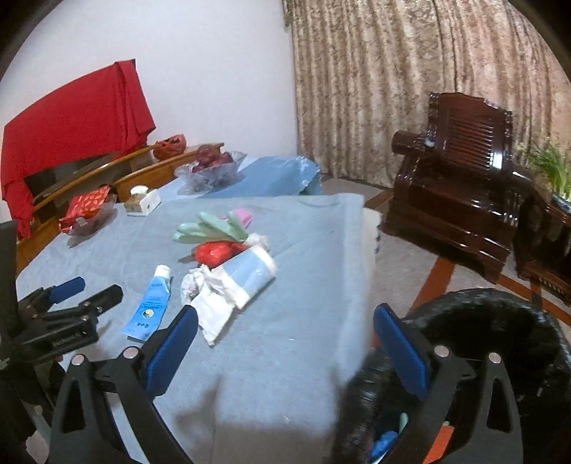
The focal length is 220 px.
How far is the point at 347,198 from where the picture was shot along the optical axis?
423mm

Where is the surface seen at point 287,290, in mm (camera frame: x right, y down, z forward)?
(2, 61, 279)

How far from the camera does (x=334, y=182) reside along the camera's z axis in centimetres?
217.2

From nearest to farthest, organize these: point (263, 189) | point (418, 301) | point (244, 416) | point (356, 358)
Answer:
point (244, 416) < point (356, 358) < point (263, 189) < point (418, 301)

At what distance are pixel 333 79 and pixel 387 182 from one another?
1203 millimetres

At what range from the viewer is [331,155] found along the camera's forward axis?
7.288 feet

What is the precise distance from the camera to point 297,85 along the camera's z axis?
2071 mm

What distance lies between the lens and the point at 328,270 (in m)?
0.286

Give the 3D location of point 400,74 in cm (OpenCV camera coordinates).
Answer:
(99.7, -146.5, 127.9)

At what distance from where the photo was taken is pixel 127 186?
106.0 cm

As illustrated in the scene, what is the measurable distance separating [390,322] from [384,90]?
216.2 centimetres

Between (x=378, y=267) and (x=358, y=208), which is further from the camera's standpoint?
(x=378, y=267)

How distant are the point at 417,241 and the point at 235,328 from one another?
1.263 metres

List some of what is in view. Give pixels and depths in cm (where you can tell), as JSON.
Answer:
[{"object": "dark wooden armchair", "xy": [460, 186], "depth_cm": 100.8}, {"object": "black-lined trash bin", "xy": [500, 339]}, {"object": "tube", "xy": [150, 303], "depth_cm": 26.4}]

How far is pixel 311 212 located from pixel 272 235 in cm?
9.8

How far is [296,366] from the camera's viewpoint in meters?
0.186

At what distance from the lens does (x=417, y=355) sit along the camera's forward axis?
0.064 m

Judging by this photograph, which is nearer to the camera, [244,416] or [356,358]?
[244,416]
